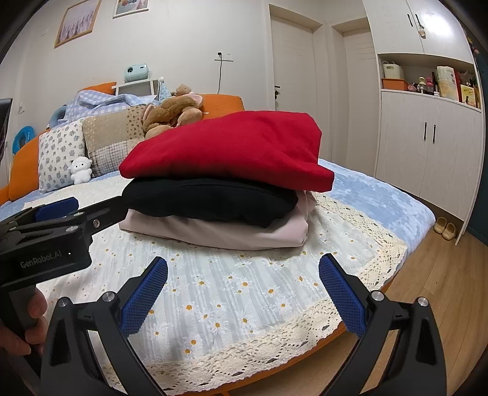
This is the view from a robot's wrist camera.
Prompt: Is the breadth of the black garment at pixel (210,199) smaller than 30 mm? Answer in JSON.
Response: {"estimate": false}

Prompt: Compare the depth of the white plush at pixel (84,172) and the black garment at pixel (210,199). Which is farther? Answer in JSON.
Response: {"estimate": "white plush"}

